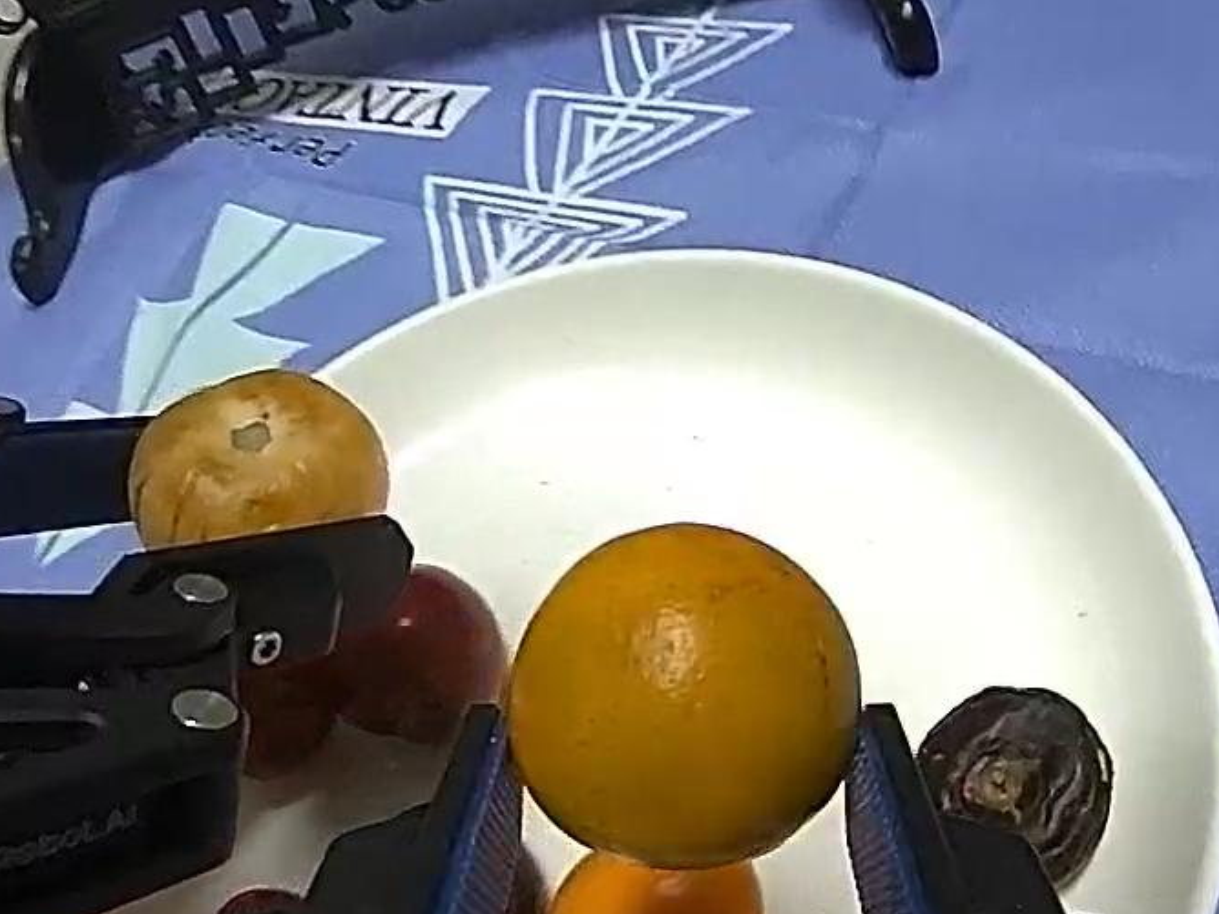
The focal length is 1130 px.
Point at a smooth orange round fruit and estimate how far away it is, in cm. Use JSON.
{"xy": [683, 688], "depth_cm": 10.1}
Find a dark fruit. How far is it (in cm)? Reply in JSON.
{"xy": [1019, 761], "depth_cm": 19.8}
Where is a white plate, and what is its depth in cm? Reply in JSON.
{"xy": [968, 506], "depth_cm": 25.5}
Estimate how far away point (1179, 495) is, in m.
0.259
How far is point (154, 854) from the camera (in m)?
0.097
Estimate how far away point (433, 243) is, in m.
0.379
